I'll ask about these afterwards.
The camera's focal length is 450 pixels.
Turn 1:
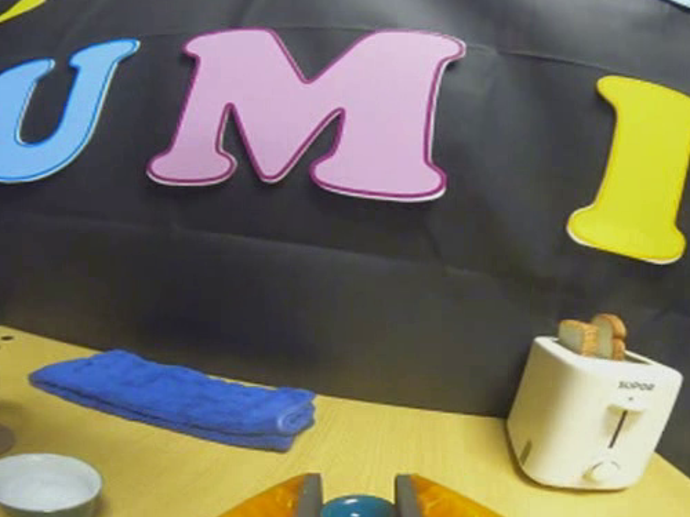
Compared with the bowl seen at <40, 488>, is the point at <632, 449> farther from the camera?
Yes.
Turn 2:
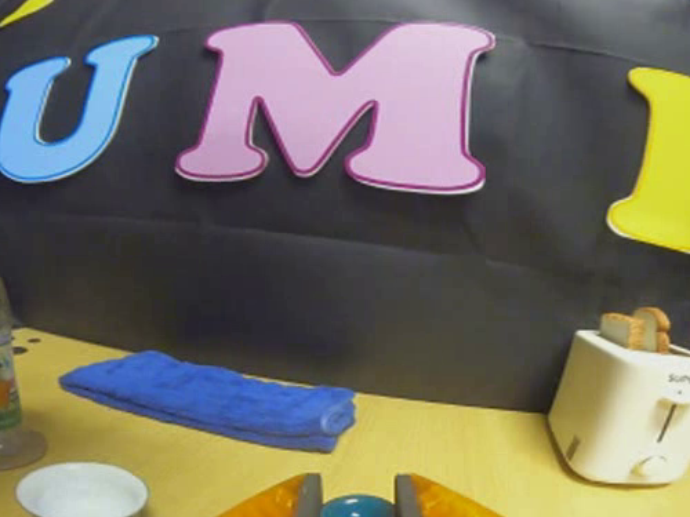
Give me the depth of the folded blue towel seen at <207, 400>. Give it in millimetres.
Around 474 millimetres.
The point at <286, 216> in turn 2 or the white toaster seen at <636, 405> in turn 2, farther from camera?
The point at <286, 216> in turn 2.
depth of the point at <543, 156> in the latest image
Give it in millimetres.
Around 521 millimetres.
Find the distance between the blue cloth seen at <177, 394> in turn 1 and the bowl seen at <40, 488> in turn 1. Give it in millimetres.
Around 275 millimetres.
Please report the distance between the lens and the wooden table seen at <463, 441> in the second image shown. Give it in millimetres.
Around 440 millimetres.
